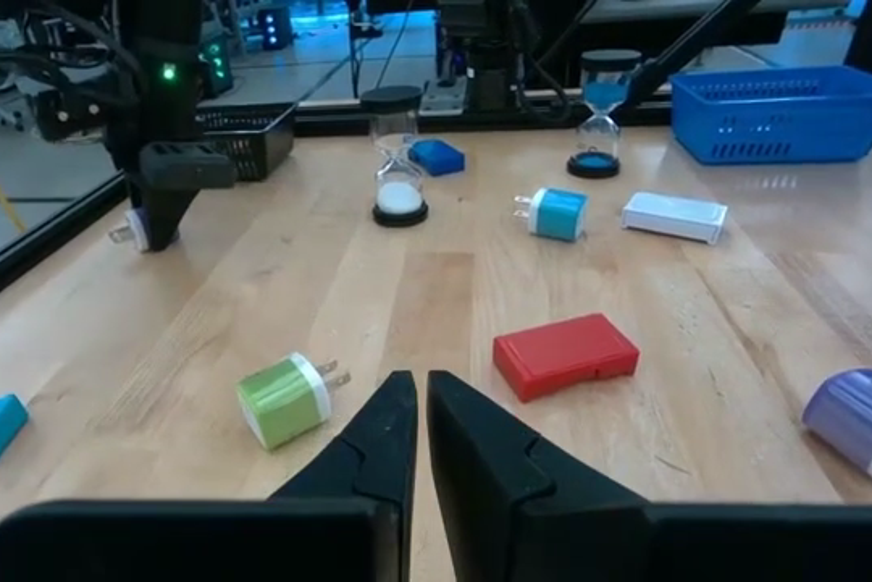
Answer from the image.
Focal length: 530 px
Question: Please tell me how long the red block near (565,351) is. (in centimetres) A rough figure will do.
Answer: 6 cm

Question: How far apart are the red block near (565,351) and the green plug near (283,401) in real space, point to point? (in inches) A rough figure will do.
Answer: 5 in

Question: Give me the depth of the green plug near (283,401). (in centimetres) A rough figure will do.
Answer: 23 cm

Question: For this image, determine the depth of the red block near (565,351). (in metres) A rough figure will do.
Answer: 0.25 m

